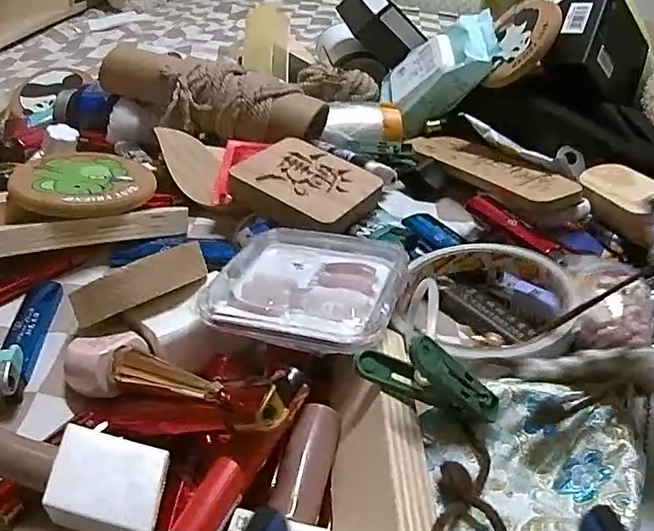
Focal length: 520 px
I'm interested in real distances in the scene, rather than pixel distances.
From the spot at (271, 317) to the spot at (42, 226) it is 16 cm.
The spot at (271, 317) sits 19 cm from the camera.
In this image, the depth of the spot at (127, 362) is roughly 19 cm.
